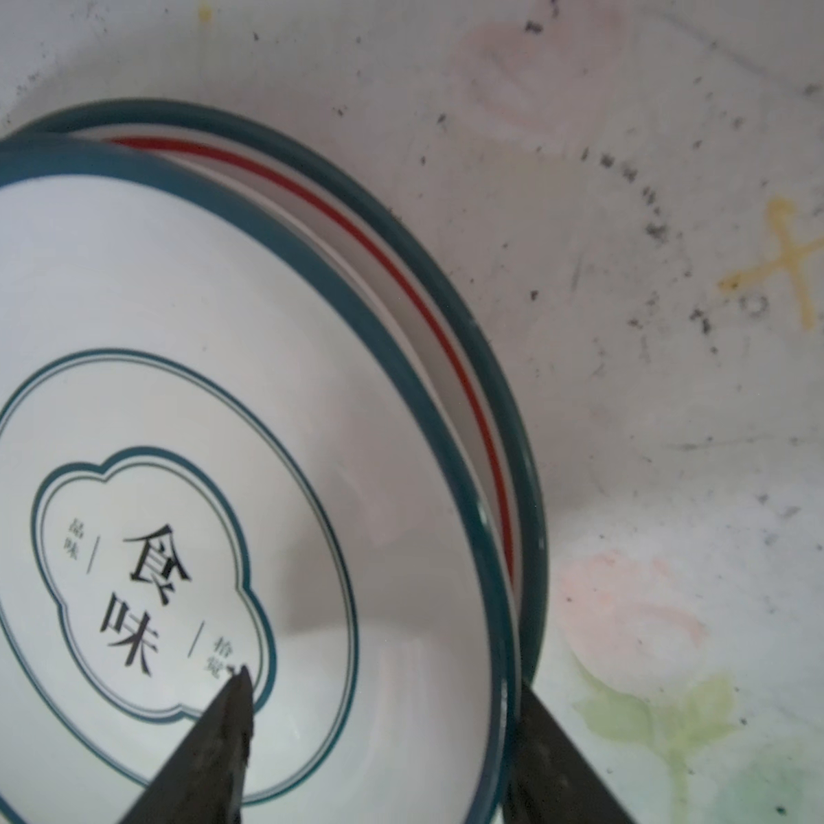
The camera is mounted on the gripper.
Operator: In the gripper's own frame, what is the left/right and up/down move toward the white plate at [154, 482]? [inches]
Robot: 2.0 inches left / 1.1 inches up
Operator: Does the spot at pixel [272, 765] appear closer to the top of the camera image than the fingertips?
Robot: no
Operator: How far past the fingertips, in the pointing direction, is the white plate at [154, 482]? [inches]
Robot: 1.3 inches
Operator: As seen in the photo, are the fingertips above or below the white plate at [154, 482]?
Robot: below
